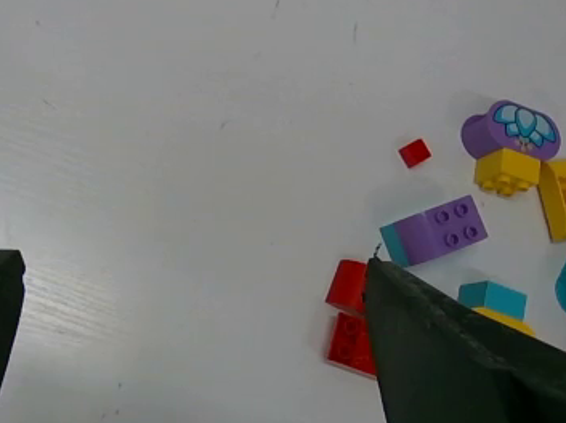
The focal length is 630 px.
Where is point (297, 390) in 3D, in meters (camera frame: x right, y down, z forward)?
(0.008, 0.114, 0.407)

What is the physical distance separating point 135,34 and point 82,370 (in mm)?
223

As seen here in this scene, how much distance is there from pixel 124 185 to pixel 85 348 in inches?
4.10

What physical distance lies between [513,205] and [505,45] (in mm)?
135

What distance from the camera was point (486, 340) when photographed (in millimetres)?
97

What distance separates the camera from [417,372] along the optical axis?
113mm

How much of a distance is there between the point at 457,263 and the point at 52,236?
283mm

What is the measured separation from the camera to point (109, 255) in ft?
1.26

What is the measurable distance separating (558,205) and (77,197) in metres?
0.35

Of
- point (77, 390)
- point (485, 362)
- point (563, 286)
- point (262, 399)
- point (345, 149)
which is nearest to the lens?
point (485, 362)

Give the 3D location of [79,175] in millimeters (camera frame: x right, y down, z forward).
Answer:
(-129, -23, 386)

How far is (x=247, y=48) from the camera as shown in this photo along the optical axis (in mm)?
446

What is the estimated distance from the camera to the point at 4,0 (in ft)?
1.29

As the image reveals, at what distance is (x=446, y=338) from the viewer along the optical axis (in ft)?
0.33

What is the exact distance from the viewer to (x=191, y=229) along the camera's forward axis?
405mm

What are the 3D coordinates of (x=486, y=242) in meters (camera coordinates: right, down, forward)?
(0.148, 0.023, 0.481)

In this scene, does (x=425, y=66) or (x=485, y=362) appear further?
(x=425, y=66)

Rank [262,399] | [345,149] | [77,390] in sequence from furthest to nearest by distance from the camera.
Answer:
[345,149] > [262,399] > [77,390]

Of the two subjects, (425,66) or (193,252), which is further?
(425,66)

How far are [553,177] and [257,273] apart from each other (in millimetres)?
240

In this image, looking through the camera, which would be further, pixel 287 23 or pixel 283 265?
pixel 287 23

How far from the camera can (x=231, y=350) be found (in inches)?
15.65

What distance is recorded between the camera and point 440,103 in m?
0.49
